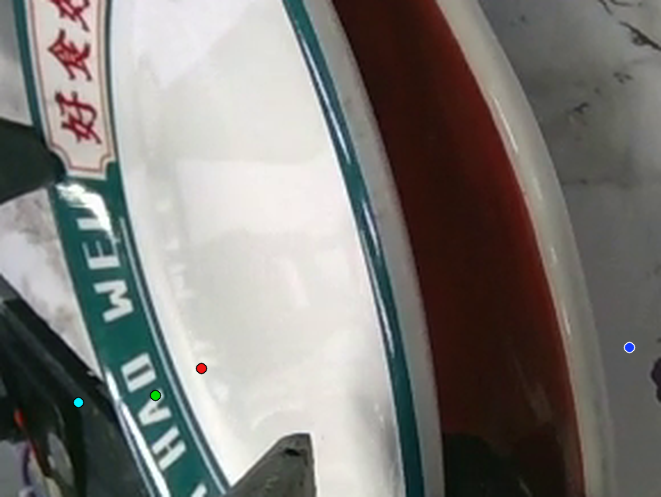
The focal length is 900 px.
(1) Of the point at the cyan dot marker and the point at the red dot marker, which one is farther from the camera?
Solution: point at the cyan dot marker
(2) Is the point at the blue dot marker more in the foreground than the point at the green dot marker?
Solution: yes
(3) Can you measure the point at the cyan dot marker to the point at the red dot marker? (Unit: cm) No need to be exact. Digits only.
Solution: 22
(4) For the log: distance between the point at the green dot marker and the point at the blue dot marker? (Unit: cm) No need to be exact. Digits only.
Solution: 16
